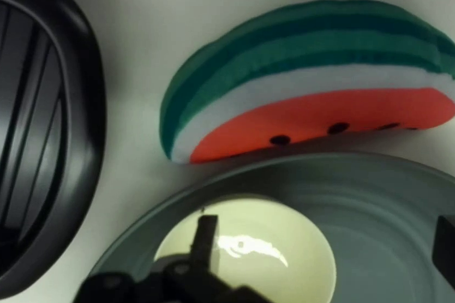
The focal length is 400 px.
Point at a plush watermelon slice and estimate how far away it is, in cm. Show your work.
Position in the image: (334, 66)
Endpoints: (300, 4), (320, 136)
Size in the image = √((320 − 300)² + (136 − 4)²) = 134 px
Actual size ≈ 5.0 cm
Distance = focal length × actual size / size in the image = 400 × 5.0 / 134 = 14.9 cm
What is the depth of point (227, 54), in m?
0.154
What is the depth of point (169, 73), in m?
0.182
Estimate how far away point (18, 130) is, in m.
0.189
